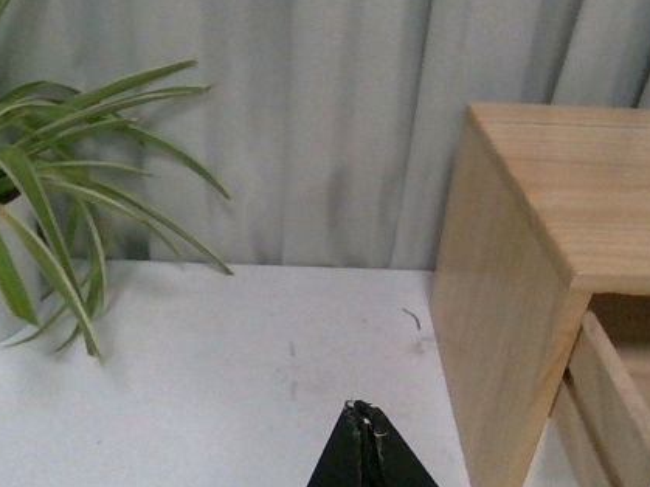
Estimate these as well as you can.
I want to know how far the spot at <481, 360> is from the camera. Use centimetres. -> 42.4 centimetres
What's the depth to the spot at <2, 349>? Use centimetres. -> 52.1 centimetres
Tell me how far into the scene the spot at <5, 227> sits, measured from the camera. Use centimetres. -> 45.3 centimetres
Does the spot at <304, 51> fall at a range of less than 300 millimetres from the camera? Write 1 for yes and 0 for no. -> 0
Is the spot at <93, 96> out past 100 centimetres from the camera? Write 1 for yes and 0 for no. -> 0
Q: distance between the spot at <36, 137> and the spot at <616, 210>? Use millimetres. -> 447 millimetres
